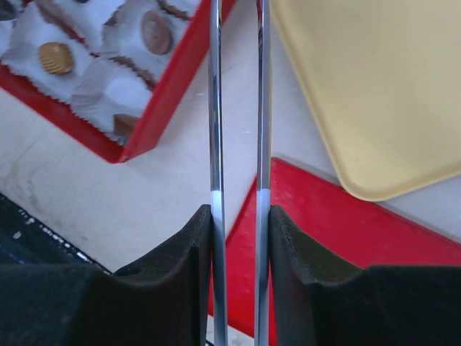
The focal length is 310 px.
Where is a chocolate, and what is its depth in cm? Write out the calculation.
Location: (155, 27)
Opposite edges: (141, 35), (170, 30)
Size in pixels = √((170 − 141)² + (35 − 30)²) = 29 px
Real size ≈ 2.7 cm
Distance from the camera = focal length × real size / size in pixels = 310 × 2.7 / 29 = 28.9 cm
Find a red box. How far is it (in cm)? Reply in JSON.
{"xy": [191, 48], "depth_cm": 24.3}
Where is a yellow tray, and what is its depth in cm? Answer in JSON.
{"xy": [420, 70], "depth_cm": 25.8}
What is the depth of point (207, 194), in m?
0.326
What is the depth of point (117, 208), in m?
0.349
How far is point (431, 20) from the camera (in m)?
0.246
